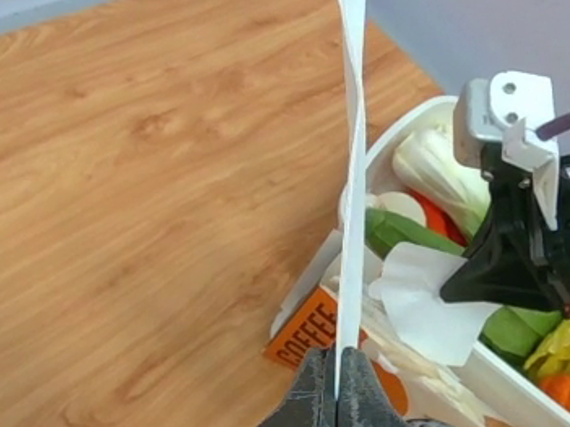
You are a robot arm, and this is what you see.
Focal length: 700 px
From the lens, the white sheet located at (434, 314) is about 49 centimeters away.
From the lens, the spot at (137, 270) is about 59 centimeters away.
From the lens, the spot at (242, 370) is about 56 centimeters away.
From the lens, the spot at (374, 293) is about 48 centimeters away.
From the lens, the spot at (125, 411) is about 51 centimeters away.
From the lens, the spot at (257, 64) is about 79 centimeters away.
